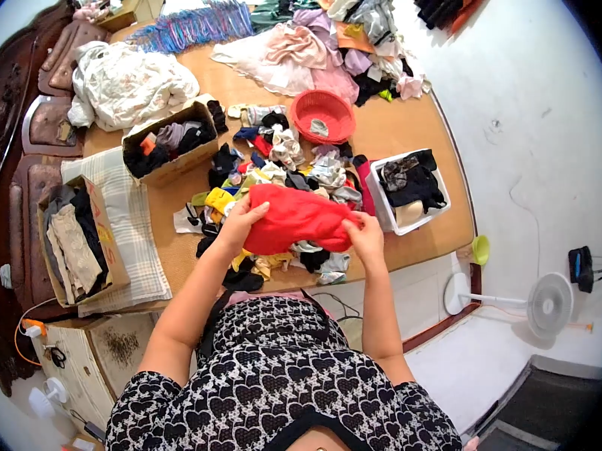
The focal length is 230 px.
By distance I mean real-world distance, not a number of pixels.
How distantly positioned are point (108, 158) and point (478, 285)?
110.02 inches

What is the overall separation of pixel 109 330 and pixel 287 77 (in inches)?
54.28

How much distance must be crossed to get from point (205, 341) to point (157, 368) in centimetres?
12.3

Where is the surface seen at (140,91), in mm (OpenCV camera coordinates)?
(-685, -589, 700)

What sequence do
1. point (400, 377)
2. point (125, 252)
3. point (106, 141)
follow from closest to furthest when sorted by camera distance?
point (400, 377) < point (125, 252) < point (106, 141)

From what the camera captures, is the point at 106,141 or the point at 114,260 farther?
the point at 106,141

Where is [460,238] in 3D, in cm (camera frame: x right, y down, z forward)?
(90.5, 7.4, 108.1)

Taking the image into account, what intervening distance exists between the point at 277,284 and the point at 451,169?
3.889 feet

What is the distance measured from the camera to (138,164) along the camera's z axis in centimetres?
60.7

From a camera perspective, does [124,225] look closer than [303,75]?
Yes

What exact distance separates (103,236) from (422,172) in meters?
1.177

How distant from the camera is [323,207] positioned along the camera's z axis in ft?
1.648

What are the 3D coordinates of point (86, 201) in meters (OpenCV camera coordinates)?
(-0.700, -0.078, 0.515)

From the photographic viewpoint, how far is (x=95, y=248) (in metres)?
0.514

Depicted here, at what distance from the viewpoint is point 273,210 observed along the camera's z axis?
17.22 inches

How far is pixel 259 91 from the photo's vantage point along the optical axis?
37.12 inches

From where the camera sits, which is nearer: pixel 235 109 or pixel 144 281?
pixel 144 281

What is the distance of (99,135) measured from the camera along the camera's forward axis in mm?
729

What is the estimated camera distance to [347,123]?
959 mm

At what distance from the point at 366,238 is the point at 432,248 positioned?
778 mm

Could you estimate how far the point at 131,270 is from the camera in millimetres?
680

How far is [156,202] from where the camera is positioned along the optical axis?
793 millimetres

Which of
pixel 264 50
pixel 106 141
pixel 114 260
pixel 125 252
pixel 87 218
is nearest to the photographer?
pixel 87 218
